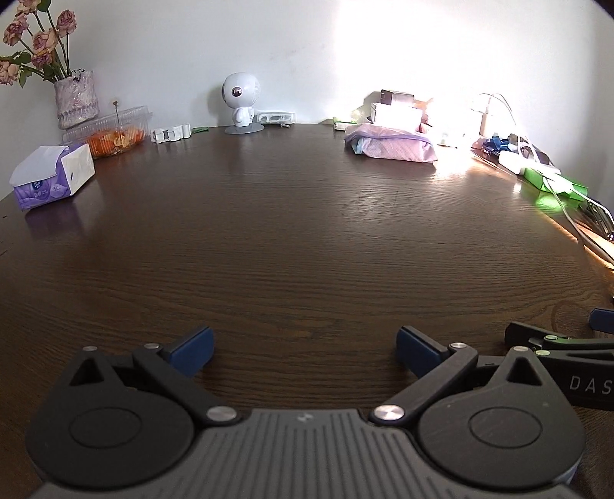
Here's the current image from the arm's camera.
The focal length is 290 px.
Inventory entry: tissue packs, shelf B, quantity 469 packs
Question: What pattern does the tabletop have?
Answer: The tabletop has a dark wood grain pattern.

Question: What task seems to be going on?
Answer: No clear task is under way, as the gripper is open and holding nothing.

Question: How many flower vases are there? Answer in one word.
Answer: One

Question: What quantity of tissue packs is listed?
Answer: The listed quantity is 469 packs.

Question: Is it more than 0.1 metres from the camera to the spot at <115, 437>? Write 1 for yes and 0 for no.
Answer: 0

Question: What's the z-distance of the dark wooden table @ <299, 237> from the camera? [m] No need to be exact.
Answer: 0.24

